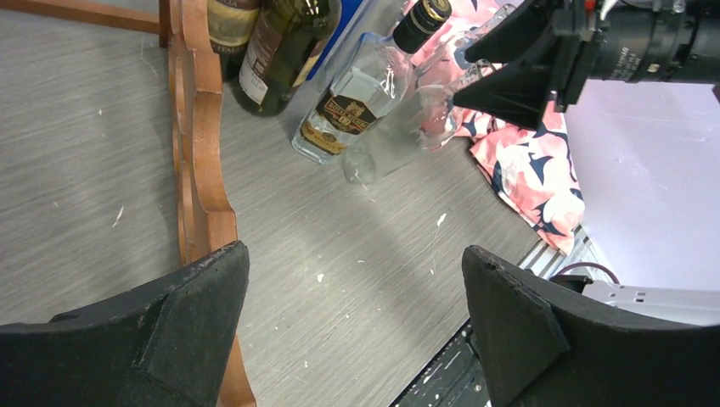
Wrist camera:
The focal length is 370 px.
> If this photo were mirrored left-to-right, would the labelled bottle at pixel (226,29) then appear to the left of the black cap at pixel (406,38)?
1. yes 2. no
2
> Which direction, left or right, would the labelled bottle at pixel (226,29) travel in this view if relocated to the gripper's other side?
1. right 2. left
1
